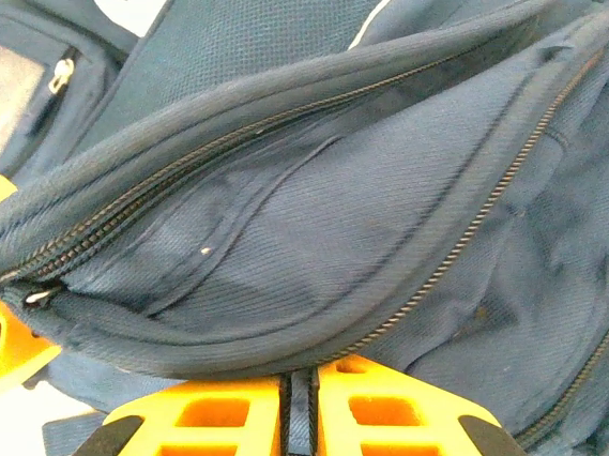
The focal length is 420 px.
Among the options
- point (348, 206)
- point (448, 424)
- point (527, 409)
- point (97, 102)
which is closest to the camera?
point (448, 424)

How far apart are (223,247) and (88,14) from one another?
0.187 metres

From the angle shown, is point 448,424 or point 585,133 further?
point 585,133

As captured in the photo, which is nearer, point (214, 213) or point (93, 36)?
point (214, 213)

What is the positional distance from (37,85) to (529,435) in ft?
0.811

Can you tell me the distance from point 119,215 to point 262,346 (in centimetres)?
3.8

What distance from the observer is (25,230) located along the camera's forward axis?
3.03 inches

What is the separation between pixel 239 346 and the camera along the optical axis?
0.075 m

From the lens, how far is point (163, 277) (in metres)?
0.085

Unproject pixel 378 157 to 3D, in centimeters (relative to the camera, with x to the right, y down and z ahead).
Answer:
(1.5, -1.4, 8.6)

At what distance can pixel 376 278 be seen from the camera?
7.9 centimetres

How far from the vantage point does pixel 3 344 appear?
99 millimetres

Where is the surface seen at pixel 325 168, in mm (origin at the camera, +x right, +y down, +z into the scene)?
(4, -12, 87)

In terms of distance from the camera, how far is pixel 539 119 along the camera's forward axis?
89mm

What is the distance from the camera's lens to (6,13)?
0.690 ft

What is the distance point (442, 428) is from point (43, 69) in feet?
0.768

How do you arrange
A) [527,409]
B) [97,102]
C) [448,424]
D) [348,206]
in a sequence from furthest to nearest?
1. [97,102]
2. [527,409]
3. [348,206]
4. [448,424]

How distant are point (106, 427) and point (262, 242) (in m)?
0.040

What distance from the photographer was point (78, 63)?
7.95 inches

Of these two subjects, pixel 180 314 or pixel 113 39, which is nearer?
pixel 180 314

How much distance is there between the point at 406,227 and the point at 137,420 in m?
0.056

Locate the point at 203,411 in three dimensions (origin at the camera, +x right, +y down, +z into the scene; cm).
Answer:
(-1.7, 3.1, 7.3)

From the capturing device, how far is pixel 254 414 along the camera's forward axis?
0.213ft
